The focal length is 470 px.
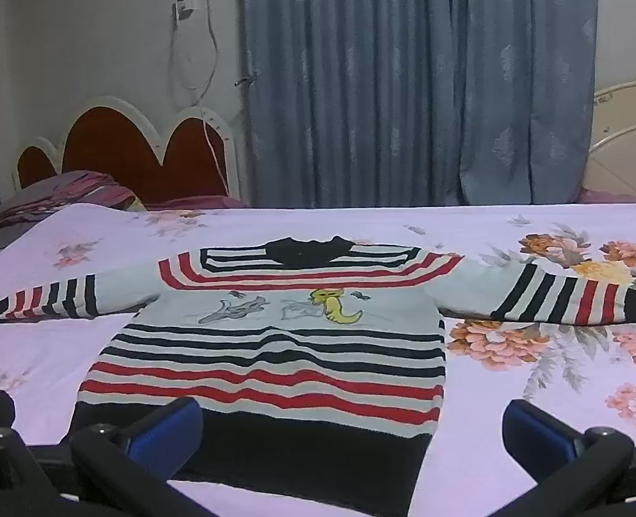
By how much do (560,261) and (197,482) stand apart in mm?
652

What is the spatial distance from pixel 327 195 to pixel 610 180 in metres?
1.325

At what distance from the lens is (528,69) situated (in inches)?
65.26

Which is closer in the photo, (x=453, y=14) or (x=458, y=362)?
(x=458, y=362)

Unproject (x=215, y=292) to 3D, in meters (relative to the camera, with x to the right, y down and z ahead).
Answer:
(-0.156, 0.050, 0.688)

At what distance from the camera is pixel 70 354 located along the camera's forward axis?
0.554m

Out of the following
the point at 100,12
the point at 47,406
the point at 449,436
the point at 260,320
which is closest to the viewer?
the point at 449,436

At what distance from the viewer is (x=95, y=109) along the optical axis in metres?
2.047

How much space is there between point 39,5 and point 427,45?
81.12 inches

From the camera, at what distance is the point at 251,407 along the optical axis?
44.3 cm

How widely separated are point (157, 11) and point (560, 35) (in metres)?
1.797

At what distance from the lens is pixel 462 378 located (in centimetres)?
46.2

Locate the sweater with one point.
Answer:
[264, 362]

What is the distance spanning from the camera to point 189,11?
1.874m

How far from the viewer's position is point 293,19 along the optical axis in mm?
1780

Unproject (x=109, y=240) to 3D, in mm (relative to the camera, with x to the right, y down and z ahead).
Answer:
(-457, -44, 943)

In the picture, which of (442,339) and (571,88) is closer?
(442,339)

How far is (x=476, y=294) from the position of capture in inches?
24.51
